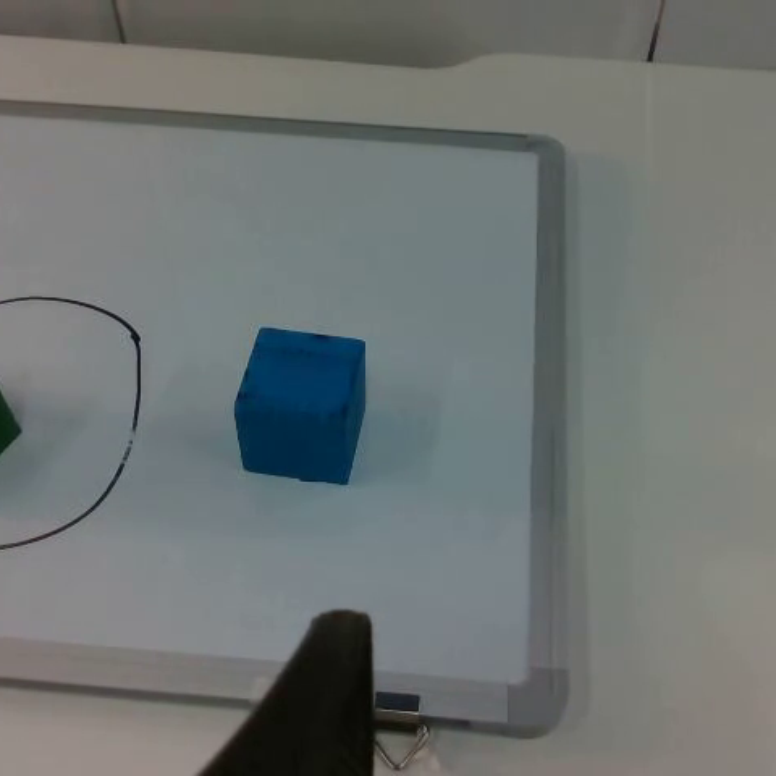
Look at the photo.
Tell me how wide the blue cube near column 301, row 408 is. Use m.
0.058 metres
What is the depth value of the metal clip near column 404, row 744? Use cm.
38.1 centimetres
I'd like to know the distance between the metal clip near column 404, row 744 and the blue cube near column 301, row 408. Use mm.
142 millimetres
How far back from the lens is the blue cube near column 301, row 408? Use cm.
41.7 centimetres
